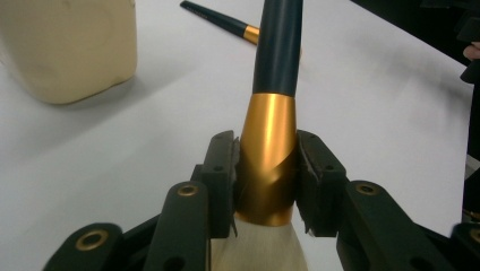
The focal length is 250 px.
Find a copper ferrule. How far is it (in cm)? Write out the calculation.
Pixel: (264, 192)
Opposite edges: (262, 223), (271, 94)
Apparent span = sqrt((271 - 262)^2 + (223 - 94)^2) = 129 px
True span ≈ 4.2 cm
Depth = focal length * true span / apparent span = 250 * 4.2 / 129 = 8.1 cm
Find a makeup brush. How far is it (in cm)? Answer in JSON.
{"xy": [264, 250], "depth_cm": 7.9}
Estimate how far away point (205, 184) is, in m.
0.07
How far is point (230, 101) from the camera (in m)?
0.24
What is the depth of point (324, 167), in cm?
6.7
